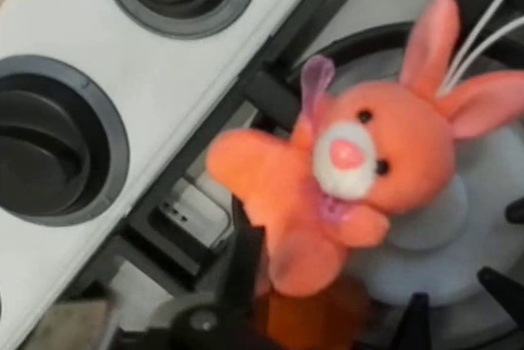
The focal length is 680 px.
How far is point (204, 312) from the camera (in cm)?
11.5
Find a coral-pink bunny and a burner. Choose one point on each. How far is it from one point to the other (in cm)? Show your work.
Coral-pink bunny: pixel (390, 144), depth: about 16.0 cm
Burner: pixel (484, 219), depth: about 20.6 cm
Offset in the image plane: about 3.8 cm
Depth offset = 20.6 - 16.0 = 4.6 cm
Straight-line distance = sqrt(offset in the image plane^2 + depth offset^2) = sqrt(3.8^2 + 4.6^2) = 6.0 cm
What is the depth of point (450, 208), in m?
0.206
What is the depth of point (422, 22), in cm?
17.0
